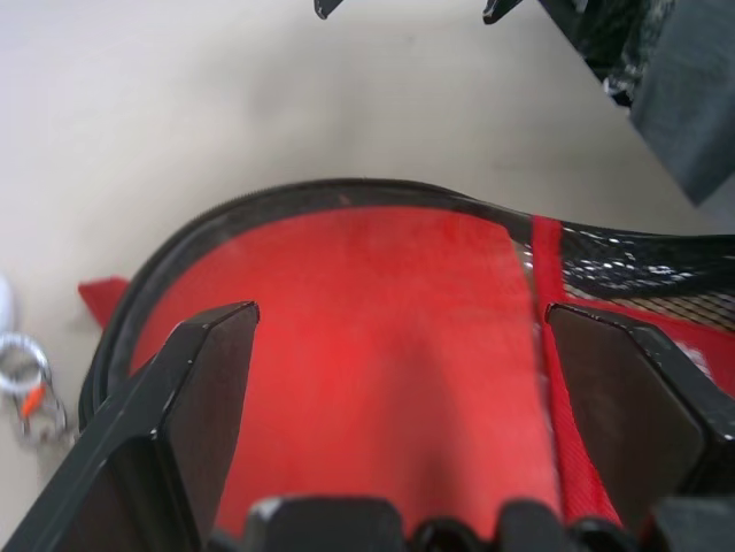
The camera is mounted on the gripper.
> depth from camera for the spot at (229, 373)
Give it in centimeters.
8.2
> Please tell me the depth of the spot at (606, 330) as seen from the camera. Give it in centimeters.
8.0
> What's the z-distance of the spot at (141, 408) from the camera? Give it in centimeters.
6.0
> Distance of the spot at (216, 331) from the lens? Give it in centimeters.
7.6
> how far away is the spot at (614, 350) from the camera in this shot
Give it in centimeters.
7.7
